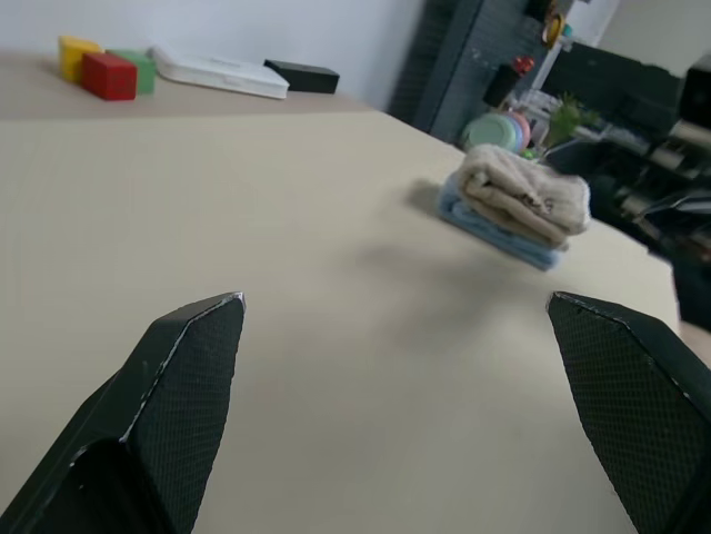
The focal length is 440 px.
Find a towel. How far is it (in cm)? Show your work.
Location: (531, 200)
Endpoints: (458, 172), (589, 221)
Apparent size = √((589 − 458)² + (221 − 172)²) = 140 px
Real size ≈ 15.2 cm
Depth = focal length × real size / apparent size = 440 × 15.2 / 140 = 47.8 cm
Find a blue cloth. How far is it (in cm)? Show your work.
Location: (452, 210)
Endpoints: (440, 191), (548, 269)
Apparent size = √((548 − 440)² + (269 − 191)²) = 133 px
Real size ≈ 15.1 cm
Depth = focal length × real size / apparent size = 440 × 15.1 / 133 = 50.0 cm
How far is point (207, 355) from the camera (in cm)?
8.0
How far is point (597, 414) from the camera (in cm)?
8.2
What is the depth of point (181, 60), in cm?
61.8
